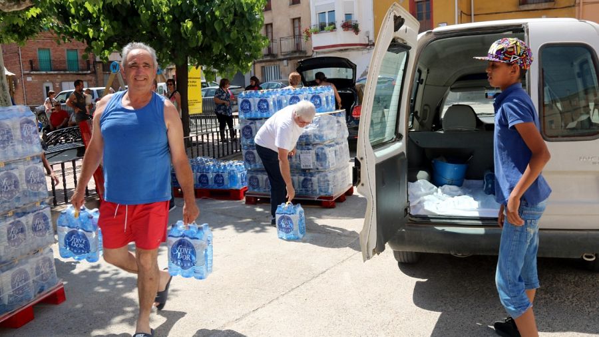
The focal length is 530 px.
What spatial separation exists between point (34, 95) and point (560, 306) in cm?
4549

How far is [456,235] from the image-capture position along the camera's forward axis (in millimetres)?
4062

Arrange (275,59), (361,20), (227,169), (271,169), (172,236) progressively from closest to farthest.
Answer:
(172,236)
(271,169)
(227,169)
(361,20)
(275,59)

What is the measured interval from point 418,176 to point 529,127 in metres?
2.64

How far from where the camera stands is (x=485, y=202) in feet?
16.1

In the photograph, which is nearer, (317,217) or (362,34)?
(317,217)

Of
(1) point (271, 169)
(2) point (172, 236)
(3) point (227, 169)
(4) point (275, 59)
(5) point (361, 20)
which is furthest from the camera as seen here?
(4) point (275, 59)

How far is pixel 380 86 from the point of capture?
4004mm

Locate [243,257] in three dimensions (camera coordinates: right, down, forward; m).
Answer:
(-0.58, 0.93, 5.58)

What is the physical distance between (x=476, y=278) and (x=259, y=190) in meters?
3.84

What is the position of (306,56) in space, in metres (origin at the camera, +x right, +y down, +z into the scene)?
(0.54, -8.67, 41.31)

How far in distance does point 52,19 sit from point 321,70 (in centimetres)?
623

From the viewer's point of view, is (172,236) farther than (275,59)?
No

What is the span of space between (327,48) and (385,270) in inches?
1309

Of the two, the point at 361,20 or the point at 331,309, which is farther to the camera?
the point at 361,20

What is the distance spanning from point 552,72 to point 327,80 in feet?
29.2

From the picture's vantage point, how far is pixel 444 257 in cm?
529

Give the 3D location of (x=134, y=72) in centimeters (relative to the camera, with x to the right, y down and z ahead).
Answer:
(-110, -64, 354)

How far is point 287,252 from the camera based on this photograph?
5691mm

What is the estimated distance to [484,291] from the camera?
14.5 feet

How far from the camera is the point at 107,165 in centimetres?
364

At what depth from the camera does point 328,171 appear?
24.3 feet

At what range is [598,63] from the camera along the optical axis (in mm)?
3834
